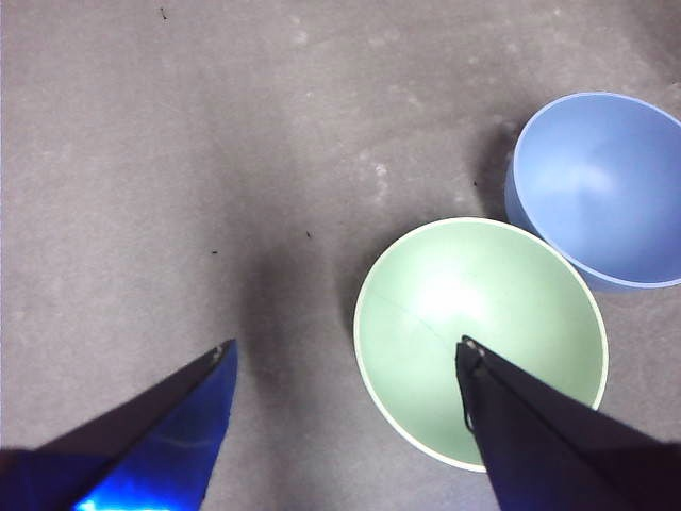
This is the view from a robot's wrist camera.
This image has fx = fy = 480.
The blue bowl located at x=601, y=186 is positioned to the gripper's right.
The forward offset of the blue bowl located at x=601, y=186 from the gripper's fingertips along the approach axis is 0.283 m.
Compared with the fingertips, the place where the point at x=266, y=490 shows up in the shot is lower.
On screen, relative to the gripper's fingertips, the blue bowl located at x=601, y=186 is higher.
